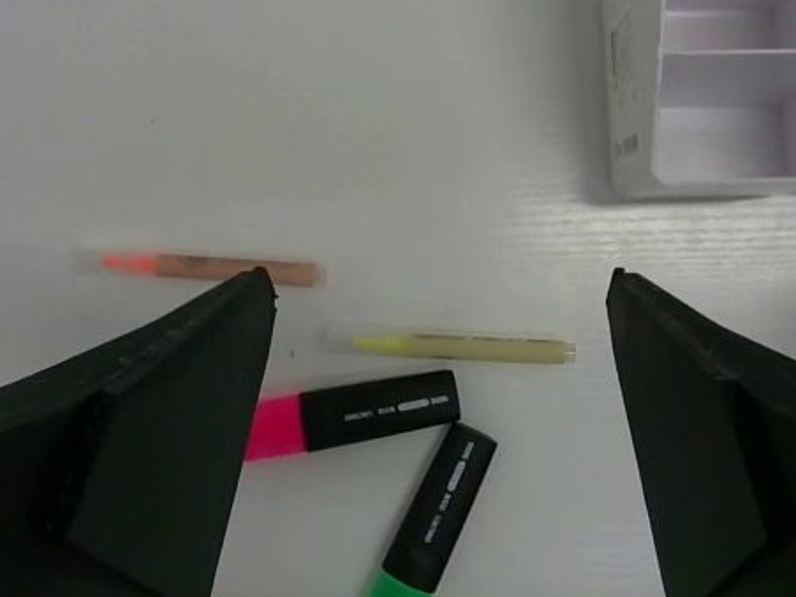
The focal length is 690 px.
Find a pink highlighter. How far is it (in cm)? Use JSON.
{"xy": [309, 421], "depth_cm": 31.4}
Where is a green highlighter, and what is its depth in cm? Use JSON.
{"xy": [430, 530], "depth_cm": 31.3}
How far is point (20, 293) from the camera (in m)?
0.329
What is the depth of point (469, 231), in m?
0.340
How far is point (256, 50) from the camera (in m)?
0.346
